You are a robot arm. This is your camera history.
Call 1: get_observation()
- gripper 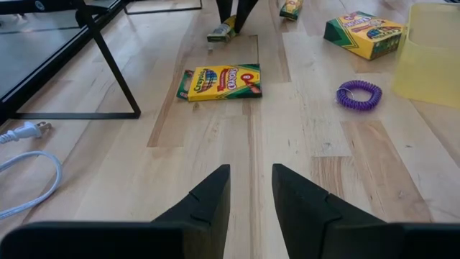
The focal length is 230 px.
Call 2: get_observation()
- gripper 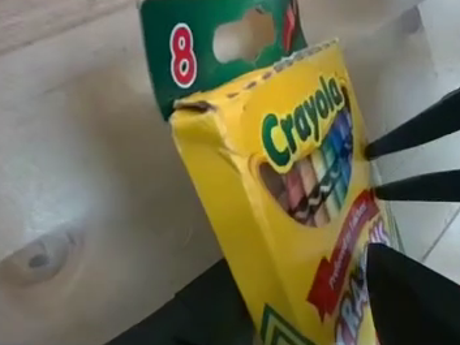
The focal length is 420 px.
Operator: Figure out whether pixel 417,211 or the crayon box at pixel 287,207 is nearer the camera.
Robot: The crayon box at pixel 287,207.
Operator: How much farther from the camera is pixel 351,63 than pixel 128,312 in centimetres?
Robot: 4.2 centimetres.
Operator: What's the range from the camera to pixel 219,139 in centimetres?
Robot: 7.3 centimetres.
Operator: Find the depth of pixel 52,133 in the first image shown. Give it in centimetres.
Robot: 29.8 centimetres.
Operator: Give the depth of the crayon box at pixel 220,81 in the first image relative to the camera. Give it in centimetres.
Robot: 32.1 centimetres.
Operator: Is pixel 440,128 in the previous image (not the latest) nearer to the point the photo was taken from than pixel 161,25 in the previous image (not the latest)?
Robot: Yes.
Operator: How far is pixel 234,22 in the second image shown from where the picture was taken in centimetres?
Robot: 10.6 centimetres.
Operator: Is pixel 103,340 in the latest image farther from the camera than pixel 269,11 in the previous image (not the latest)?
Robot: No.
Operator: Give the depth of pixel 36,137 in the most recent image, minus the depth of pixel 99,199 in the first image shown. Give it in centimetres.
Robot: -14.1 centimetres.
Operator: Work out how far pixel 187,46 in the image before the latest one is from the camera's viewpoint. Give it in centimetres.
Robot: 42.9 centimetres.
